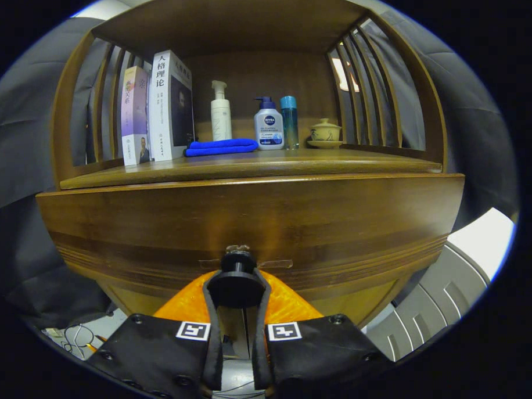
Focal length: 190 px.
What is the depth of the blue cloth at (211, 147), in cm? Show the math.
Actual size ≈ 13.2 cm
Edges: (185, 149), (257, 144)
Size in pixels = √((257 − 185)² + (149 − 144)²) = 72 px
Depth = focal length × actual size / size in pixels = 190 × 13.2 / 72 = 34.8 cm
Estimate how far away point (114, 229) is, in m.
0.161
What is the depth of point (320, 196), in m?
0.138
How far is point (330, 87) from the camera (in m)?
0.408
